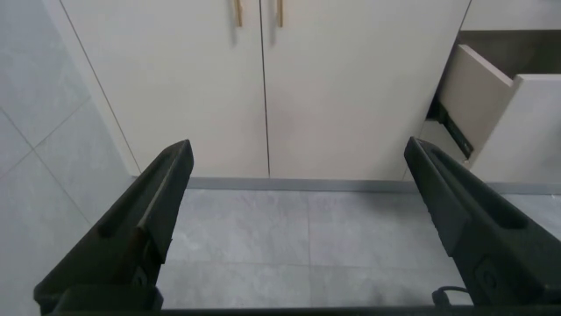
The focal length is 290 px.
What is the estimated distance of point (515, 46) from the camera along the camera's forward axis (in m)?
0.587

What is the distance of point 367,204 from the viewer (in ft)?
2.927

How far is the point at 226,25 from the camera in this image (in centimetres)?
54.8

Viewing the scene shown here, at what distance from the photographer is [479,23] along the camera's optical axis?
0.530m

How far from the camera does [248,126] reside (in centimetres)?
71.3

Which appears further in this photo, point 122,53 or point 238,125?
point 238,125

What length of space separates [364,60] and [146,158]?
609 mm

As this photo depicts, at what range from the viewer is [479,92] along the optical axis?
1.671 ft

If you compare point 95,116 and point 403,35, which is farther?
point 95,116

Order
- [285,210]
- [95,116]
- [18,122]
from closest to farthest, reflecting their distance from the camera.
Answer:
[18,122] < [95,116] < [285,210]

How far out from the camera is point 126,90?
0.653 meters

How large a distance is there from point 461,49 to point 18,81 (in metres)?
0.816

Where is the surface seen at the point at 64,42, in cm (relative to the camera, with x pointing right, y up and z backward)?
(-43.6, 24.4, -58.1)

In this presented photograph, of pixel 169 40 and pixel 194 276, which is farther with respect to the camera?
pixel 194 276

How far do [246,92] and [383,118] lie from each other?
325 millimetres

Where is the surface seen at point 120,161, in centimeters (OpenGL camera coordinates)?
(-43.8, 0.4, -79.5)

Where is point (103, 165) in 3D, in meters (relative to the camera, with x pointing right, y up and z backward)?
(-0.443, -0.007, -0.726)

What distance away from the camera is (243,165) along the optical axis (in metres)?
0.802

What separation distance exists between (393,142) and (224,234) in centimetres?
52.3

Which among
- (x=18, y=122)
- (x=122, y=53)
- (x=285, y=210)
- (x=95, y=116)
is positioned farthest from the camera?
(x=285, y=210)

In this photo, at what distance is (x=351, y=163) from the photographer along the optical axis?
785mm

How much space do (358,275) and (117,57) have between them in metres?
0.756

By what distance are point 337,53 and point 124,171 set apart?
0.649 meters
